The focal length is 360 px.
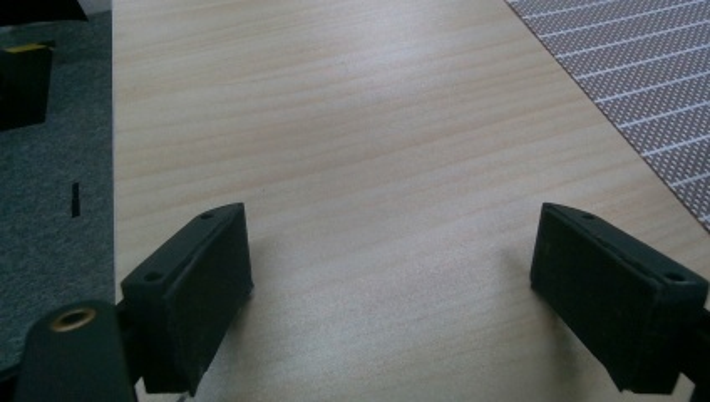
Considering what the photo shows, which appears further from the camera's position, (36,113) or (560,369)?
(36,113)

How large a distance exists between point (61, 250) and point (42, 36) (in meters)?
0.83

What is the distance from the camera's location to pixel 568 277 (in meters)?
0.08

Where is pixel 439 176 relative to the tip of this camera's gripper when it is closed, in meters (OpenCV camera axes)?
(0.018, -0.015, 0.005)

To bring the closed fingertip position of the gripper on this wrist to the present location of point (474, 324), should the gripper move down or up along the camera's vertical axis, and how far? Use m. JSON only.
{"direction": "down", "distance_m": 0.025}

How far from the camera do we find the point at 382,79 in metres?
0.14

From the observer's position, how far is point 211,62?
14.5cm

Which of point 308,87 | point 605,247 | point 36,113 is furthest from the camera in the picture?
point 36,113

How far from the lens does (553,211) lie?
8.1cm

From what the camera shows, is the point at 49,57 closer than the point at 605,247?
No

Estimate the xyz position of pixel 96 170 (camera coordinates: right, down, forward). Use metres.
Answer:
(-0.688, -0.083, 0.957)

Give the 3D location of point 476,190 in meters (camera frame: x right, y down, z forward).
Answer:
(0.038, -0.004, 0.116)

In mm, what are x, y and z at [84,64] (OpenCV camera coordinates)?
(-862, -435, 1145)

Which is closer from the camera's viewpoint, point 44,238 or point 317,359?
point 317,359

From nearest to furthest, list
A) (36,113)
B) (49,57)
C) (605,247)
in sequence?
(605,247)
(36,113)
(49,57)

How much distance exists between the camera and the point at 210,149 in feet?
0.41

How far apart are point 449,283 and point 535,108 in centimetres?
7.7

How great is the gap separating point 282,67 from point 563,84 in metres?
0.11

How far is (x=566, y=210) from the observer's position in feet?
0.26

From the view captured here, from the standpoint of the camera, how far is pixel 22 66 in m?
1.13

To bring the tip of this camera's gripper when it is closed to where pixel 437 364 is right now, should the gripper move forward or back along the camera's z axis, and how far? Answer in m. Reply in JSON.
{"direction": "back", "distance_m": 0.022}

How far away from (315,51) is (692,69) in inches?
5.89

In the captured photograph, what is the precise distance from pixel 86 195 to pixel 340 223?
3.481 ft

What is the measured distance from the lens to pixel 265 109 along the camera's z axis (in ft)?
0.43

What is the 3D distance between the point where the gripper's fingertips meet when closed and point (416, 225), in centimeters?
0.9

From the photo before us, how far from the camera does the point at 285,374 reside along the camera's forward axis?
9.0 centimetres

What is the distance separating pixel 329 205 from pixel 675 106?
0.437 feet
